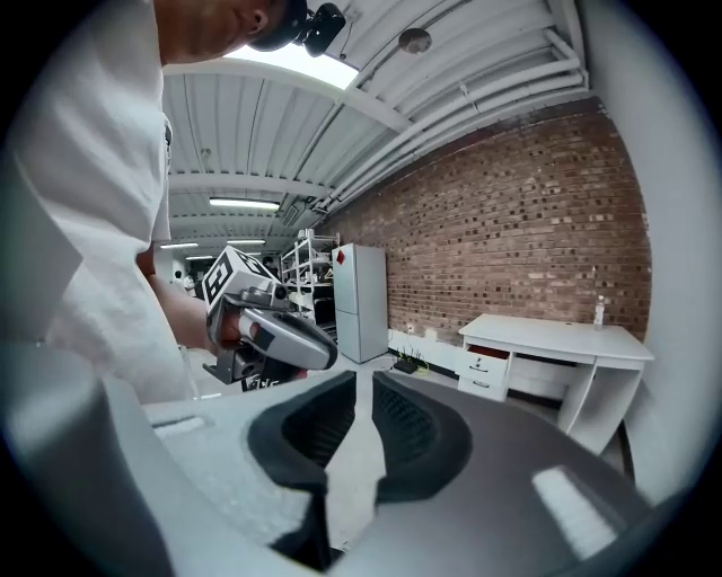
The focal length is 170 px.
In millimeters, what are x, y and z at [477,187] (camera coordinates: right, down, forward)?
(1088, -921, 1303)

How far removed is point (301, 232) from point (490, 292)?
3516mm

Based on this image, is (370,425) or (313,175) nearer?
(370,425)

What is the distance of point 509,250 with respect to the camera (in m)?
1.163

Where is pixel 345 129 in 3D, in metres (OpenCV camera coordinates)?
(-0.198, -1.897, 1.643)

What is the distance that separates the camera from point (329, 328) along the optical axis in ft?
10.074

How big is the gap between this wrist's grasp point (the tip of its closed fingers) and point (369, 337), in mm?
2150

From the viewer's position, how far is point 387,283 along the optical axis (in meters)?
2.400

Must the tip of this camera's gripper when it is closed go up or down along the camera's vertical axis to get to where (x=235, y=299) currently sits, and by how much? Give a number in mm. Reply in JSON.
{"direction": "up", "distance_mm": 38}

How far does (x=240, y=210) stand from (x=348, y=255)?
3471mm

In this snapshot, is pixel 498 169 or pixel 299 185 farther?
pixel 299 185

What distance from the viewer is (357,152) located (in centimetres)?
211.9

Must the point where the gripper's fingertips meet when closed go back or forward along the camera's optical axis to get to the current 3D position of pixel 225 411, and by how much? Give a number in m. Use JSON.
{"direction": "back", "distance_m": 0.056}

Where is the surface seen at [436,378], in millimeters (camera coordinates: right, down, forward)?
(798, 1007, 1636)

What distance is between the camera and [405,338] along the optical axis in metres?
2.152

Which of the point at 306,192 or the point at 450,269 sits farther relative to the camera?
the point at 306,192

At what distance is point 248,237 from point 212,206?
175.3 centimetres

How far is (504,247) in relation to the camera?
119.1cm

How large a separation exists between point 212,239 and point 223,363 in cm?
626.3

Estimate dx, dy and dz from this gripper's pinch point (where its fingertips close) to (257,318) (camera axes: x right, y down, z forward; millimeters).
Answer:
(-97, -20, 47)

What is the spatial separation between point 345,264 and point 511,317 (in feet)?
5.991

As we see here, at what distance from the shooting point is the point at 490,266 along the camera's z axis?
131.3 centimetres

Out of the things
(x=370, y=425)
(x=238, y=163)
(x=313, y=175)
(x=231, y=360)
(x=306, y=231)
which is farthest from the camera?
(x=306, y=231)

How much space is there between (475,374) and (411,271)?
1.405 meters

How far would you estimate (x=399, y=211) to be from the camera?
212.3cm

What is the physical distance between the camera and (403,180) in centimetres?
201.9

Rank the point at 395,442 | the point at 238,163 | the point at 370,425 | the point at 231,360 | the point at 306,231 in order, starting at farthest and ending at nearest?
the point at 306,231 → the point at 238,163 → the point at 370,425 → the point at 231,360 → the point at 395,442
